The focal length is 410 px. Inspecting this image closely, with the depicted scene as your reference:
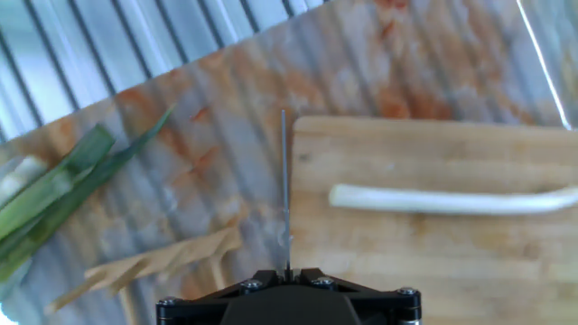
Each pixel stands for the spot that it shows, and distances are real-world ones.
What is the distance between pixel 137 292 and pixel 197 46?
26.3 cm

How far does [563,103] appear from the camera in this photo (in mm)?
442

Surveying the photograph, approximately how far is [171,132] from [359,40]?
220mm

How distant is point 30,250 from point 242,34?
0.303 m

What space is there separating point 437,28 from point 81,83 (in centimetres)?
37.5

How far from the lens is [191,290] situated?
0.429 meters

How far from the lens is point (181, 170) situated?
16.77 inches

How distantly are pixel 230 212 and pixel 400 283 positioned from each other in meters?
0.191

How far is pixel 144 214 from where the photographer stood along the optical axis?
0.426 metres

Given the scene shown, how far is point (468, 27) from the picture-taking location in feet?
1.428

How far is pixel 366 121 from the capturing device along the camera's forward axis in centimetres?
41.9

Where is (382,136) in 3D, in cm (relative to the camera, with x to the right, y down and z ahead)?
(9.2, -3.2, 41.7)

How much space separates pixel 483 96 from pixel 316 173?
7.85 inches

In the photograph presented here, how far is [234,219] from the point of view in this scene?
43.0 cm

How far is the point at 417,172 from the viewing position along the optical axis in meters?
0.419

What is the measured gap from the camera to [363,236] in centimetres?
41.9

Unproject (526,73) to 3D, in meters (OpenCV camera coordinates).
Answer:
(0.252, -0.102, 0.439)

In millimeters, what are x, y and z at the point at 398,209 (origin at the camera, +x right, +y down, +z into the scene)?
(107, 42, 413)
